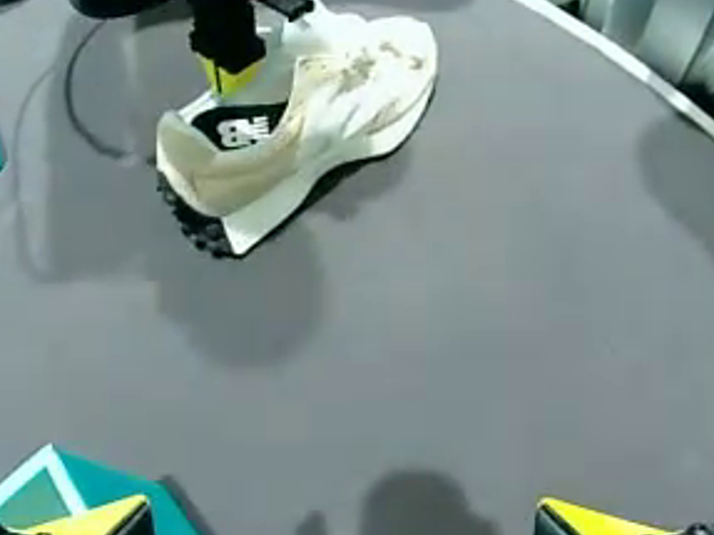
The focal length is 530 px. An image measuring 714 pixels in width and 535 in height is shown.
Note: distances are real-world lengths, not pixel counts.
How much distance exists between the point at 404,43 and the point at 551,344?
10.95 inches

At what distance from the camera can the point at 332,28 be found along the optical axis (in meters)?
0.36

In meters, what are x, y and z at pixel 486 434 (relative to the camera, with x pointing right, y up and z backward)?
(0.087, -0.111, -0.335)

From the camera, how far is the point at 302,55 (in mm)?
351

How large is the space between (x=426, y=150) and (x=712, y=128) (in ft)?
1.13

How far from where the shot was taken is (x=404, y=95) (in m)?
0.43

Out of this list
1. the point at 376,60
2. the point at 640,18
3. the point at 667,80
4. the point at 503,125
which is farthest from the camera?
the point at 667,80

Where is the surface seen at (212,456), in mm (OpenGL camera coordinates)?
(-99, -127, -333)

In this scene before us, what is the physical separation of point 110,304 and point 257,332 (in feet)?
0.42

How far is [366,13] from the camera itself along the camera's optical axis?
1.869 ft

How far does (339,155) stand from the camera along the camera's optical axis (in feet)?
1.40

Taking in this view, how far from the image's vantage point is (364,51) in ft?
1.28

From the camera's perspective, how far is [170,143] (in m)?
0.33

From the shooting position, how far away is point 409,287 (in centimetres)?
39.1

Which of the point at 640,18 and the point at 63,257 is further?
the point at 640,18

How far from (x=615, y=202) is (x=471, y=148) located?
139 millimetres

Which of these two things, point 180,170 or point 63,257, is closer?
point 180,170

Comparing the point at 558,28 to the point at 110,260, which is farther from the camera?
the point at 558,28

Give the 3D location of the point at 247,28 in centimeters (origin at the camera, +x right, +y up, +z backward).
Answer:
(-6.3, 13.8, -27.7)

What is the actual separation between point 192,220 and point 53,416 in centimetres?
18.9

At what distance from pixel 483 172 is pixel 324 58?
17.0 centimetres

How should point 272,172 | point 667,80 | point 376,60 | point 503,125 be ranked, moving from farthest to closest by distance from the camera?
point 667,80
point 503,125
point 376,60
point 272,172

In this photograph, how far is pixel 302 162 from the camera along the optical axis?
395 millimetres
